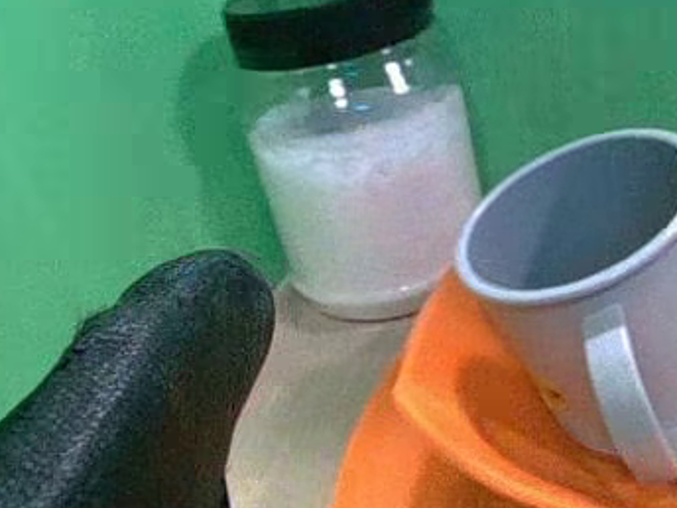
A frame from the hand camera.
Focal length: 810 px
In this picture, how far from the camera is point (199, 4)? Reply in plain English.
Roughly 40.2 centimeters from the viewpoint.
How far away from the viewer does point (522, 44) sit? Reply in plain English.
It's about 39.0 centimeters away.
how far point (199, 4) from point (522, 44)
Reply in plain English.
Around 16.0 centimeters, point to point.
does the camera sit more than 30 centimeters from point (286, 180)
yes
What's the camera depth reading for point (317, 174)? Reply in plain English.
35.6 centimeters, roughly.
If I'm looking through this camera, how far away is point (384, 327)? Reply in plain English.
That's 38.0 centimeters.
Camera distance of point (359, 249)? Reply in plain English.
Roughly 36.8 centimeters.
